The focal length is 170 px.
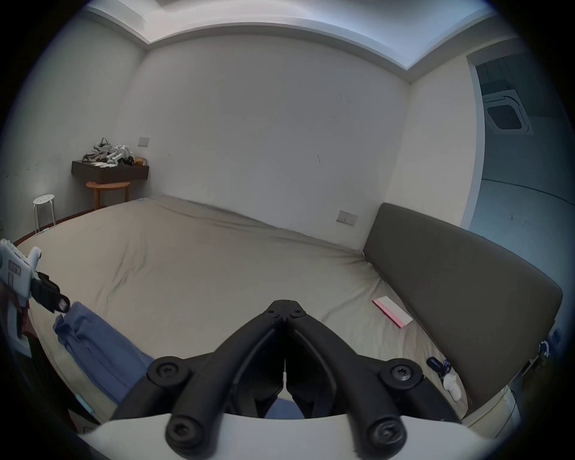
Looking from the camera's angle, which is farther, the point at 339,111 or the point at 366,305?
the point at 339,111

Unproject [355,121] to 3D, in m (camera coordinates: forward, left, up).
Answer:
(1.177, -0.573, 0.927)

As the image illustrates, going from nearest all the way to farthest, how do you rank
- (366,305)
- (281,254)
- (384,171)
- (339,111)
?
(366,305)
(281,254)
(339,111)
(384,171)

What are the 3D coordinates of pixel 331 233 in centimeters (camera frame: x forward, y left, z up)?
(146.3, -38.6, -3.0)

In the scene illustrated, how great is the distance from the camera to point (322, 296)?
69.6 centimetres

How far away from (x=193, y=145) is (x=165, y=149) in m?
0.345

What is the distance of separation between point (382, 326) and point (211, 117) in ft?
6.112

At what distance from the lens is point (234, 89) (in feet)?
3.625

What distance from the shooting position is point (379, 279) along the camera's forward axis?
1.004m

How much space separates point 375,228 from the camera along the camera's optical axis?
4.326ft

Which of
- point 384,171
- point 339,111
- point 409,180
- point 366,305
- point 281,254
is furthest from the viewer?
point 384,171

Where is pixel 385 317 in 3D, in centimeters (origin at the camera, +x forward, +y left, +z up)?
(62.3, -44.4, -39.8)

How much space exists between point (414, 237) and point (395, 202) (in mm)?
465

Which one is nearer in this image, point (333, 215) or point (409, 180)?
point (409, 180)

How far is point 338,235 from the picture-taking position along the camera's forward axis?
1.467 metres

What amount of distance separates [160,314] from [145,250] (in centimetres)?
37.3

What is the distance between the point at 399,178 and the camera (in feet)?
3.918

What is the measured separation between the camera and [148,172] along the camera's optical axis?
1308mm

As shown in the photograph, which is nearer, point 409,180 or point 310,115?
point 409,180

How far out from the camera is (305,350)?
66 mm

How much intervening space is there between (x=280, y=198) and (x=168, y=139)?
4.150 feet

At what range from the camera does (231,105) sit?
1153mm

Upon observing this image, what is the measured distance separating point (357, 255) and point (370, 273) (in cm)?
32.0
